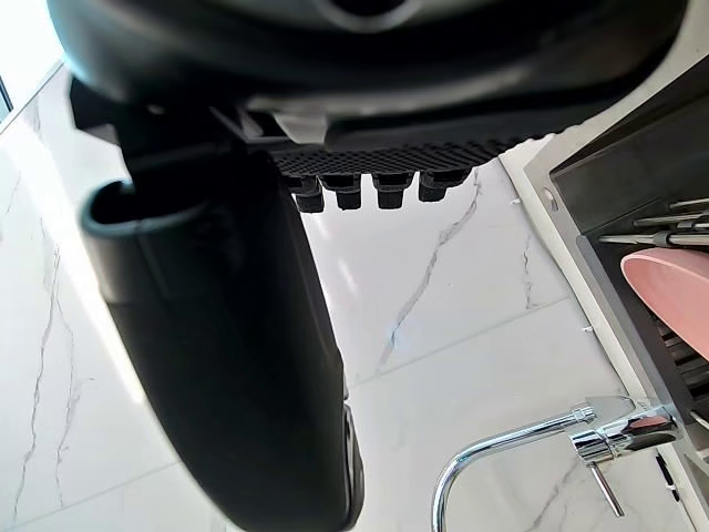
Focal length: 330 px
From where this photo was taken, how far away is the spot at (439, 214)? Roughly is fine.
The camera sees the spot at (439, 214) at a depth of 51 cm.
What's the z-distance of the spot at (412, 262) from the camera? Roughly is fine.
From the viewpoint of this photo, the spot at (412, 262) is 53 cm away.
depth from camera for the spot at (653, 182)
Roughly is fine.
The distance from the camera to the spot at (653, 182) comes out to 28 cm.
